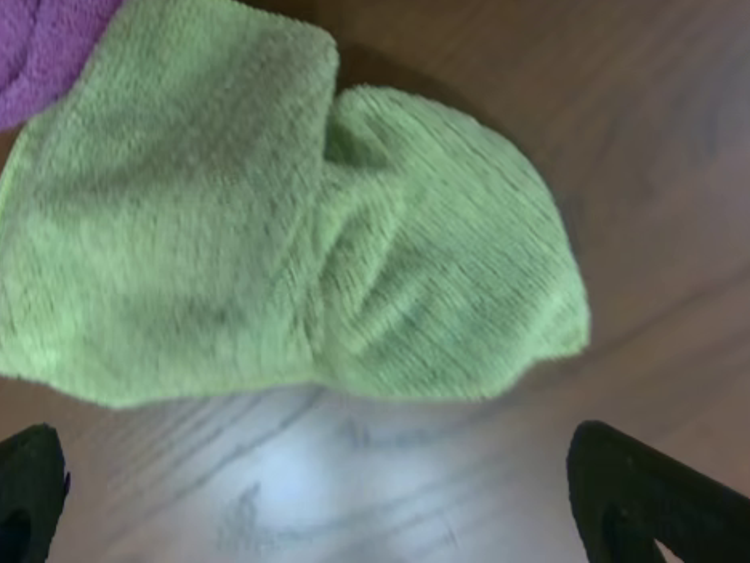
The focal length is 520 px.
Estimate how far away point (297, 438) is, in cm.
23.9
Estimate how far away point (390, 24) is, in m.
0.196
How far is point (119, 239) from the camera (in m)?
0.170
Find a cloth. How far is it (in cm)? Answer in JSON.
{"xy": [265, 244], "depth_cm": 16.0}
